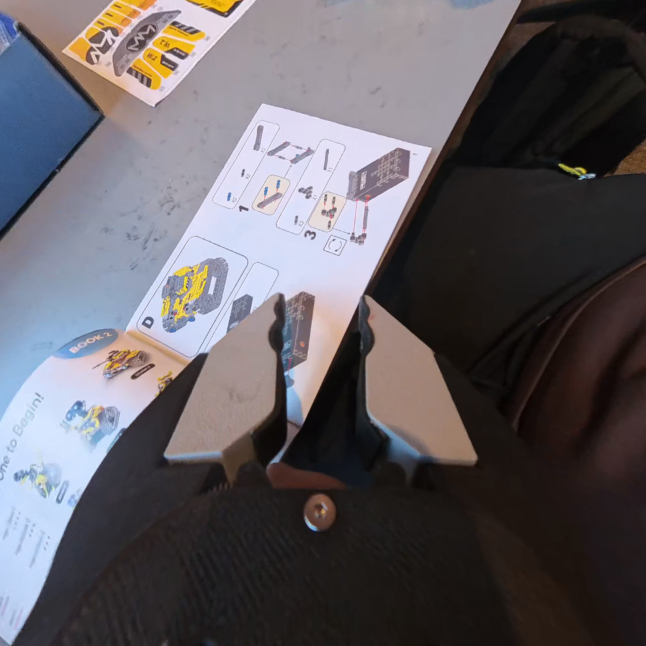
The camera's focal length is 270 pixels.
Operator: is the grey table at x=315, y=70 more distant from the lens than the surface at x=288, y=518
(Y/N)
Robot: Y.
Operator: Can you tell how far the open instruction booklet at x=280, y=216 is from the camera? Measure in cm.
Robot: About 17.7 centimeters.
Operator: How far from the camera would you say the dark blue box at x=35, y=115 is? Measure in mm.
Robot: About 185 millimeters.
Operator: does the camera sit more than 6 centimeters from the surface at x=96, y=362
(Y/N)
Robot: Y.
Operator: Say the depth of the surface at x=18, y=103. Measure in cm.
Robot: About 17.5 centimeters.
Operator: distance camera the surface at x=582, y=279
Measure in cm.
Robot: About 21.4 centimeters.
